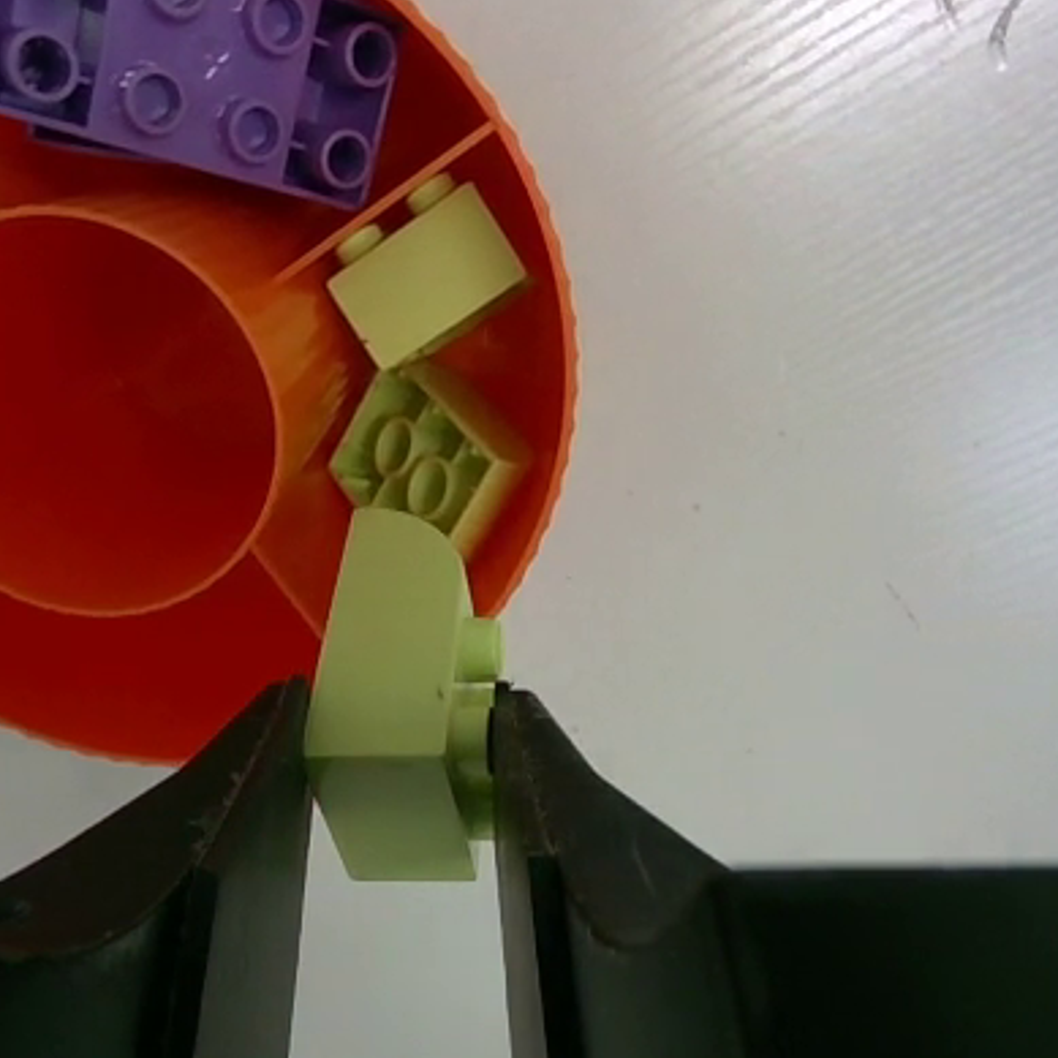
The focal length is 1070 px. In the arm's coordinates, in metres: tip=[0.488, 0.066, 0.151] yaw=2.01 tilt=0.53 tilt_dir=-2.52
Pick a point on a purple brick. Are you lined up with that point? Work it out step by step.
Purple brick: at (148, 39)
Where the gripper would land: (403, 710)
Offset right in the picture ≈ -0.039 m
Offset up in the picture ≈ 0.088 m
Picture right, in the arm's axes = (cos(yaw), sin(yaw)) = (cos(2.01), sin(2.01)) = (-0.425, 0.905)
Picture up, in the arm's axes = (-sin(yaw), cos(yaw)) = (-0.905, -0.425)
Move = offset right × picture right + offset up × picture up = -0.039 × (-0.425, 0.905) + 0.088 × (-0.905, -0.425) = (-0.063, -0.073) m
New position = tip + move = (0.488, 0.066) + (-0.063, -0.073) = (0.425, -0.007) m
Distance to move = √((-0.063)² + (-0.073)²) = 0.096 m
Lined up (within 0.02 m)? 0.096 ≥ 0.02, so no
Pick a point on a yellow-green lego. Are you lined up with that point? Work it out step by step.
Yellow-green lego: at (414, 289)
Where the gripper would land: (403, 710)
Offset right in the picture ≈ -0.005 m
Offset up in the picture ≈ 0.051 m
Picture right, in the arm's axes = (cos(yaw), sin(yaw)) = (cos(2.01), sin(2.01)) = (-0.425, 0.905)
Picture up, in the arm's axes = (-sin(yaw), cos(yaw)) = (-0.905, -0.425)
Move = offset right × picture right + offset up × picture up = -0.005 × (-0.425, 0.905) + 0.051 × (-0.905, -0.425) = (-0.044, -0.026) m
New position = tip + move = (0.488, 0.066) + (-0.044, -0.026) = (0.444, 0.040) m
Distance to move = √((-0.044)² + (-0.026)²) = 0.051 m
Lined up (within 0.02 m)? 0.051 ≥ 0.02, so no
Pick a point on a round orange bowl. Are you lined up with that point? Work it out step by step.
Round orange bowl: at (39, 387)
Where the gripper would land: (403, 710)
Offset right in the picture ≈ -0.075 m
Offset up in the picture ≈ 0.034 m
Picture right, in the arm's axes = (cos(yaw), sin(yaw)) = (cos(2.01), sin(2.01)) = (-0.425, 0.905)
Picture up, in the arm's axes = (-sin(yaw), cos(yaw)) = (-0.905, -0.425)
Move = offset right × picture right + offset up × picture up = -0.075 × (-0.425, 0.905) + 0.034 × (-0.905, -0.425) = (0.001, -0.082) m
New position = tip + move = (0.488, 0.066) + (0.001, -0.082) = (0.489, -0.016) m
Distance to move = √(0.001² + (-0.082)²) = 0.082 m
Lined up (within 0.02 m)? 0.082 ≥ 0.02, so no
